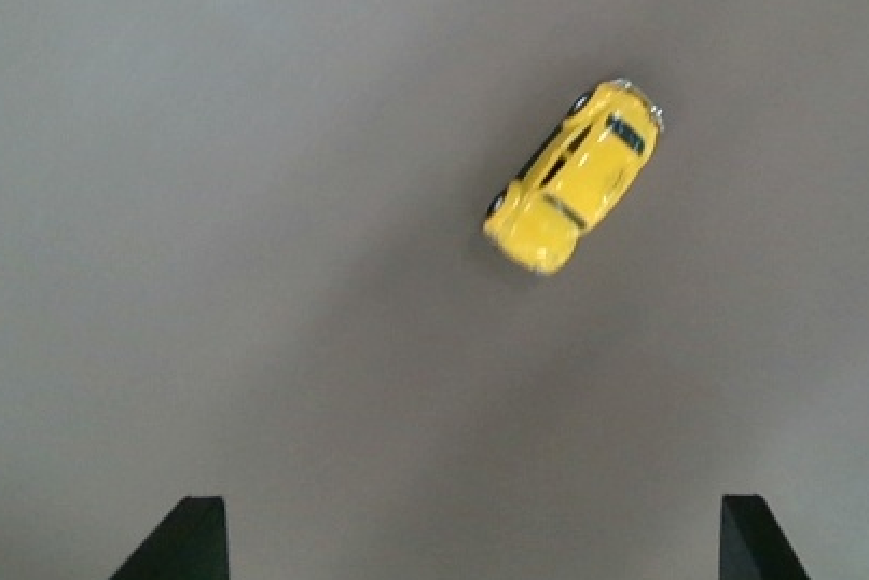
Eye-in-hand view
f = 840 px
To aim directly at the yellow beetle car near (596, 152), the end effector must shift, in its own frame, up.
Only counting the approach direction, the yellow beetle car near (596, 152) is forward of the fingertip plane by 10.0 inches.
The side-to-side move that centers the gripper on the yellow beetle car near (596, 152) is 1.7 inches to the right.
